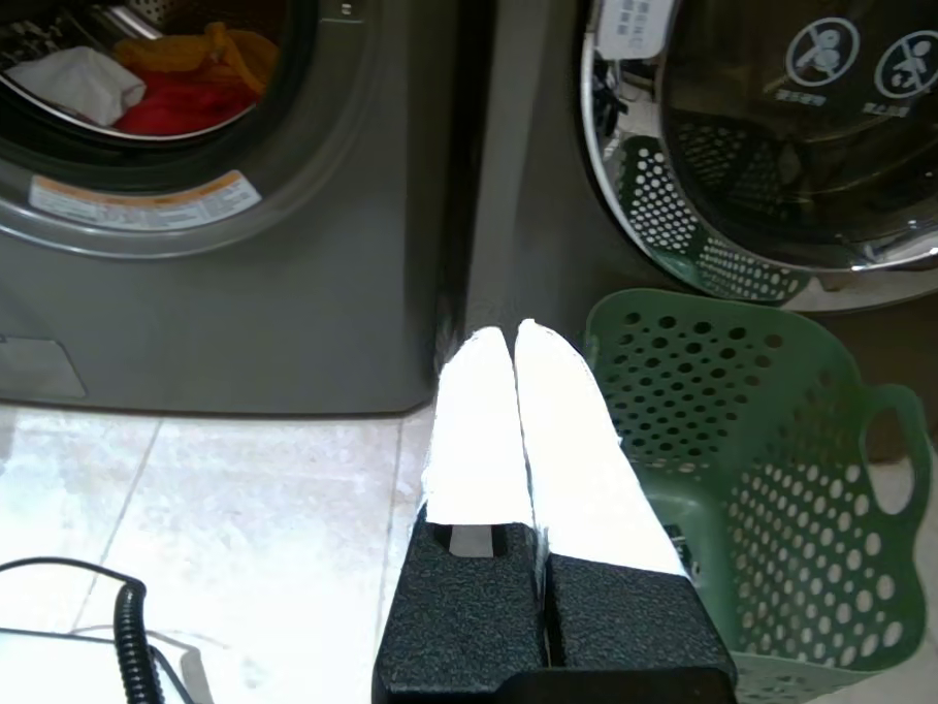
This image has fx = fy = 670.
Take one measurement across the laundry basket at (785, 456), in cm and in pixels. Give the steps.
True size ≈ 37.1 cm
Edge pixels: (715, 301), (883, 670)
Apparent size = √((883 − 715)² + (670 − 301)²) = 405 px
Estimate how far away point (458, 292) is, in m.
0.81
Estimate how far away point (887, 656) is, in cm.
49.0
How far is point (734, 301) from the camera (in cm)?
70.4
